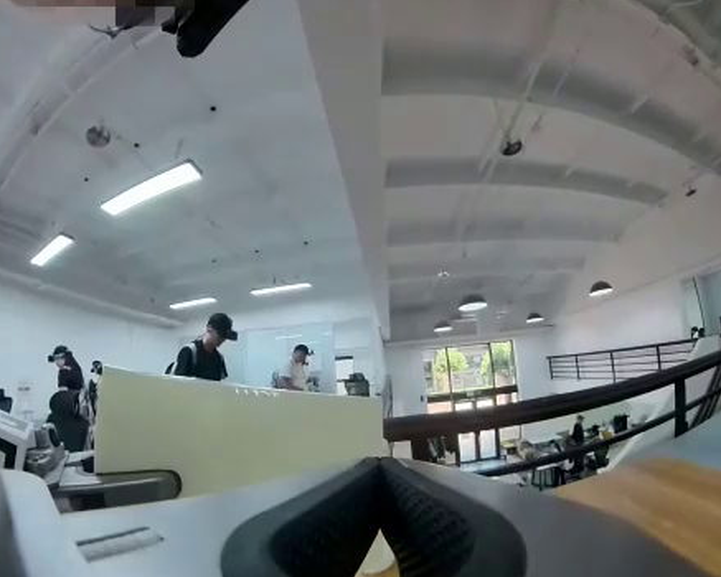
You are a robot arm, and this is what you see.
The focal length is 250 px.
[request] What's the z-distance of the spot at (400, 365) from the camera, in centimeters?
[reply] 617.6 centimeters
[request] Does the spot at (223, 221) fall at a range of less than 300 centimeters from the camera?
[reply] no
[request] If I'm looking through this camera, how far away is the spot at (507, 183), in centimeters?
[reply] 311.0 centimeters
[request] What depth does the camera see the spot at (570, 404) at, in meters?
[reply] 0.662 meters
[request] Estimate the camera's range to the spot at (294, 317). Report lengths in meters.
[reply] 5.466 meters
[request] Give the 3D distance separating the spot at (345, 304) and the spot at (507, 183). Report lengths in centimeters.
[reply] 378.7 centimeters
